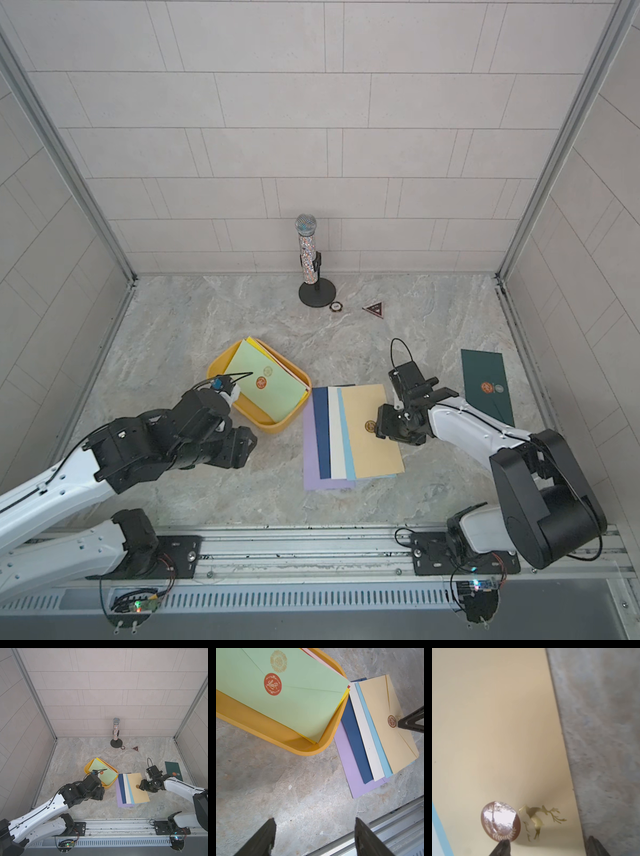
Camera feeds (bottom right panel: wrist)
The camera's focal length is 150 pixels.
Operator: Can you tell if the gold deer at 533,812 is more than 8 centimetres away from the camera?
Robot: yes
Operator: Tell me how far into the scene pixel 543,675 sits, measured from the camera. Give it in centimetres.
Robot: From the lens, pixel 543,675 is about 8.2 centimetres away.
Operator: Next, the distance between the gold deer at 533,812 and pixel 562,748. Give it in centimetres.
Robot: The straight-line distance between the gold deer at 533,812 and pixel 562,748 is 4.7 centimetres.
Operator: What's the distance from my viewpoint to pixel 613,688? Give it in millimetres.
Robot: Pixel 613,688 appears at a camera distance of 71 millimetres.
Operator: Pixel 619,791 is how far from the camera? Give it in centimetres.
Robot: Pixel 619,791 sits 7.8 centimetres from the camera.
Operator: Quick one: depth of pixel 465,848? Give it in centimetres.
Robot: Looking through the camera, pixel 465,848 is about 13.6 centimetres away.
